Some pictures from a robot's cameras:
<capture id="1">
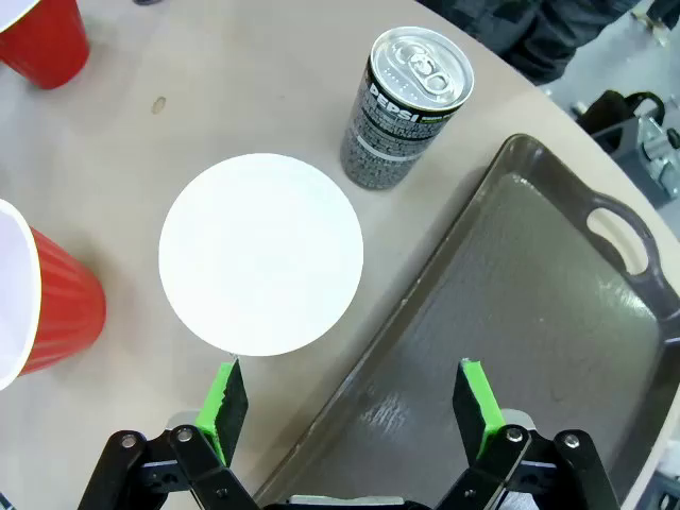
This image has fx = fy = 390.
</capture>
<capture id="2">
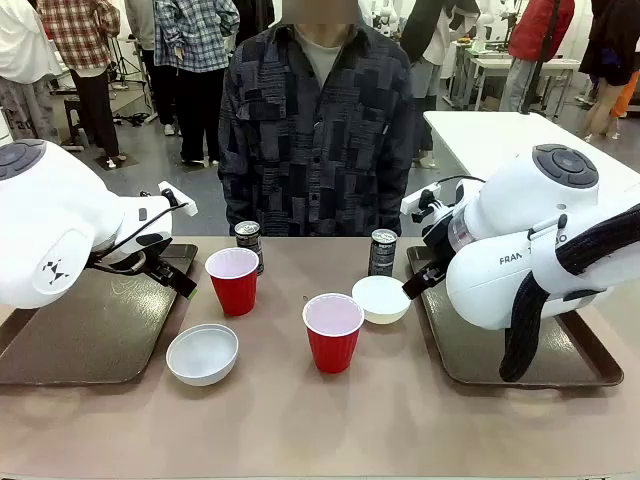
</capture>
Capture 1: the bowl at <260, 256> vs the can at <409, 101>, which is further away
bowl
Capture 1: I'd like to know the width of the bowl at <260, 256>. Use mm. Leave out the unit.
113
